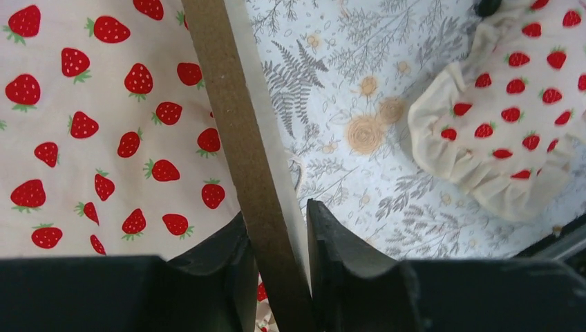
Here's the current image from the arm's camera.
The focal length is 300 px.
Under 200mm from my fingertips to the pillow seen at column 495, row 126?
No

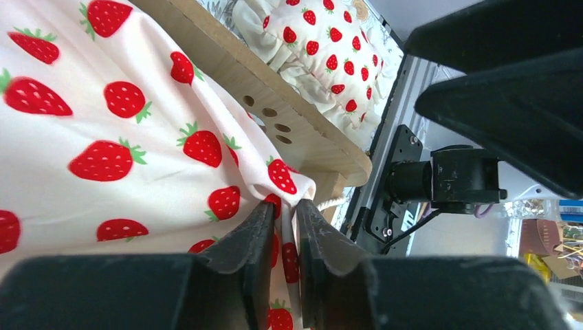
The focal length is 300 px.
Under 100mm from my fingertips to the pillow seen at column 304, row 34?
No

